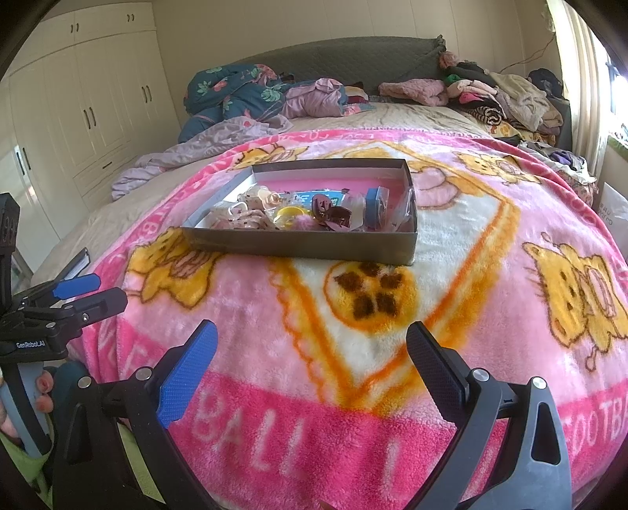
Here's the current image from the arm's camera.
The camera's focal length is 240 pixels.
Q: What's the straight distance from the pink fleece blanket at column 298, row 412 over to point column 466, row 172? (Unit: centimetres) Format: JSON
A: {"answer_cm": 49.2}
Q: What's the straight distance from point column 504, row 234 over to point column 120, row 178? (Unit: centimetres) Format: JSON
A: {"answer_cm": 131.3}
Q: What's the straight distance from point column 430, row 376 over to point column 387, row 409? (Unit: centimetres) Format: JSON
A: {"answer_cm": 8.6}
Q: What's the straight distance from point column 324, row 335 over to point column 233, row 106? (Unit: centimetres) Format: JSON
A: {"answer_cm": 134.0}
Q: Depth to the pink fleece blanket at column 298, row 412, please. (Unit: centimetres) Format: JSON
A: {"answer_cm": 15.3}
